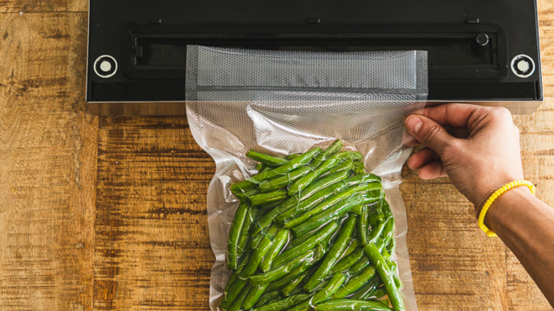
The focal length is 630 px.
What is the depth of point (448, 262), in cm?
63.3
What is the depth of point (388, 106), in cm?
59.0
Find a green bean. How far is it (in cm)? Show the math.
Location: (319, 196)
Endpoints: (275, 219), (373, 175)
Apparent size = sqrt((373 - 275)**2 + (219 - 175)**2) = 107 px
Physical size ~ 9.6 cm
Depth = focal length * physical size / apparent size = 630 * 9.6 / 107 = 56.5 cm
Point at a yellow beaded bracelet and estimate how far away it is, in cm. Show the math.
Location: (494, 197)
Endpoints: (478, 224), (522, 179)
Apparent size = sqrt((522 - 478)**2 + (224 - 179)**2) = 63 px
Physical size ~ 5.4 cm
Depth = focal length * physical size / apparent size = 630 * 5.4 / 63 = 54.0 cm
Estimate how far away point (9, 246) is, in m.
0.630
